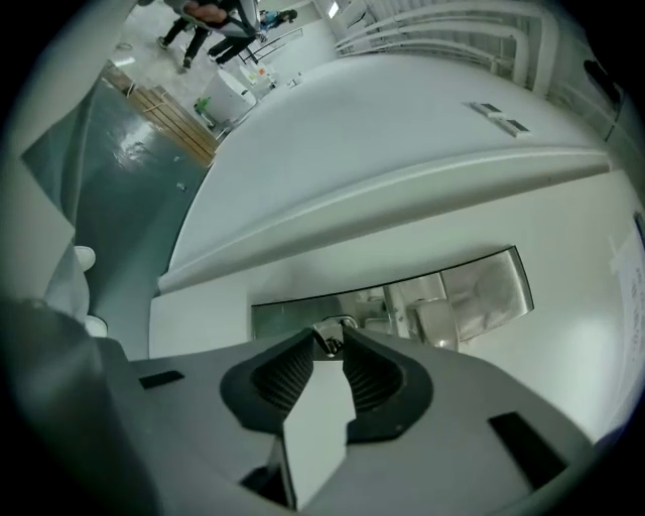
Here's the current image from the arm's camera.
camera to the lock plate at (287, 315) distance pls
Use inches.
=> About 7.1 in.
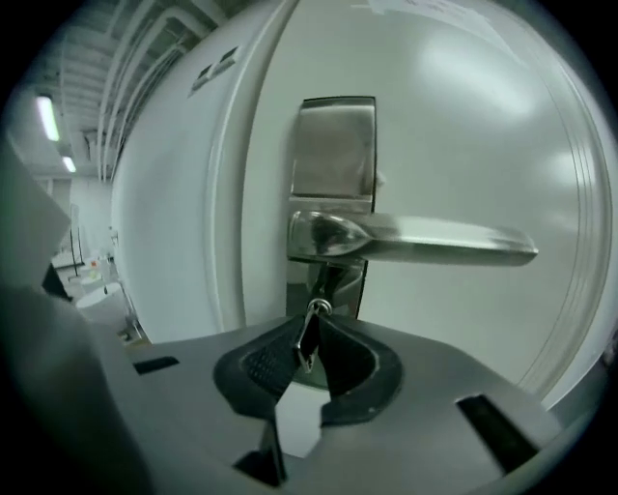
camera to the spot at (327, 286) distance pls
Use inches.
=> About 5.0 in.
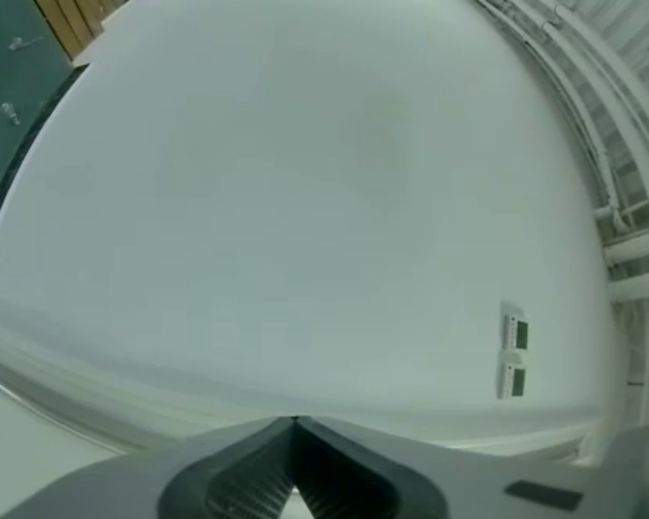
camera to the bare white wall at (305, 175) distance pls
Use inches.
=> About 19.1 in.
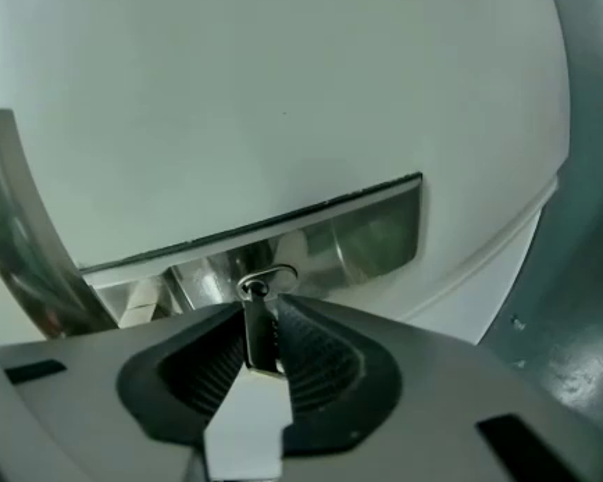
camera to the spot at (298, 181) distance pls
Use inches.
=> About 5.0 in.
